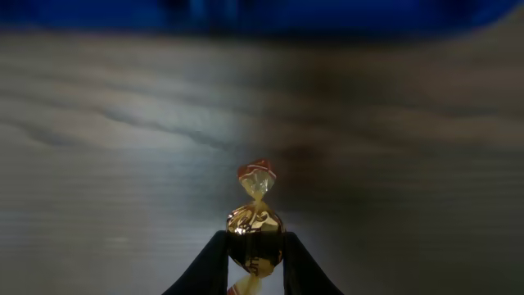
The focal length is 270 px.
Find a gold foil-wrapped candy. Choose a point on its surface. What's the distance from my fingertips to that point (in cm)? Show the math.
Where the fingertips would meet: at (261, 232), depth: about 9.9 cm
Gold foil-wrapped candy: at (255, 226), depth: about 9.0 cm
Ahead = object depth - fingertip depth = 9.0 - 9.9 = -0.9 cm
Right of the fingertips: about -0.2 cm
Down from the fingertips: about -0.5 cm
Distance = sqrt(ahead^2 + right^2 + down^2) = sqrt((-0.9)^2 + (-0.2)^2 + (-0.5)^2) = 1.0 cm
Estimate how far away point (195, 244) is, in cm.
15.3
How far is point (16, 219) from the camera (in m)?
0.152
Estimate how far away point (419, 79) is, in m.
0.139
